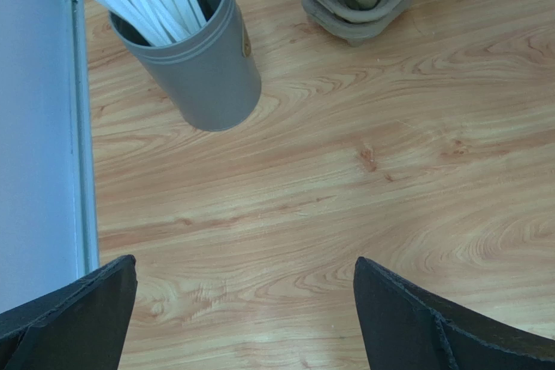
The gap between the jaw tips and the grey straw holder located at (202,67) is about 252 millimetres.
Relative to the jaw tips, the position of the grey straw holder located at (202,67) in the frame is higher.
